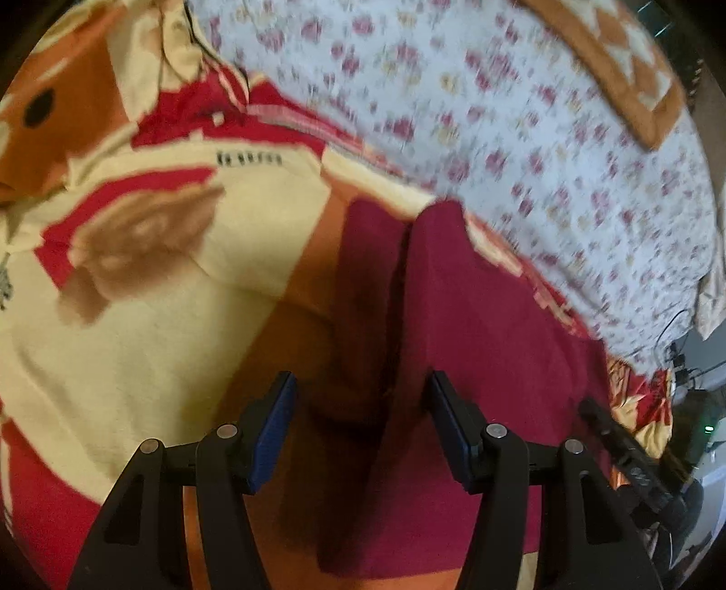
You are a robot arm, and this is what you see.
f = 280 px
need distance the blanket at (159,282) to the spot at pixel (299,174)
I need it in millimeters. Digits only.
136
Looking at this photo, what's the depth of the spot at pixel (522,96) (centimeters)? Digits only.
22.7
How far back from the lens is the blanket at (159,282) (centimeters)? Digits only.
10.6
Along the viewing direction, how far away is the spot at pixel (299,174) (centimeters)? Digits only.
19.6
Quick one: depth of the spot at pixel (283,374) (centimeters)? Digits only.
10.9
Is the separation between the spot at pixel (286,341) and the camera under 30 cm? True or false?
True.
